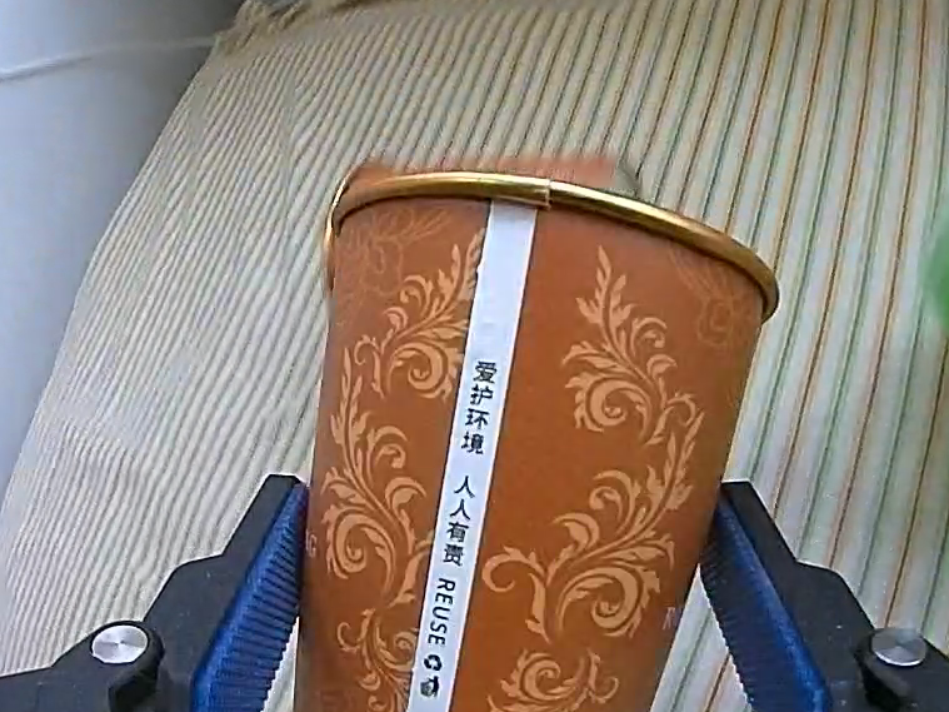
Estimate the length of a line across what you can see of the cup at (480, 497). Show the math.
Actual size ≈ 5.4 cm
Edges: (311, 485), (710, 515)
Size in the image = √((710 − 311)² + (515 − 485)²) = 400 px
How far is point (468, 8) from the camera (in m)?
0.38
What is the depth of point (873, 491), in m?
0.18
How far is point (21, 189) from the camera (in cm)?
45.0
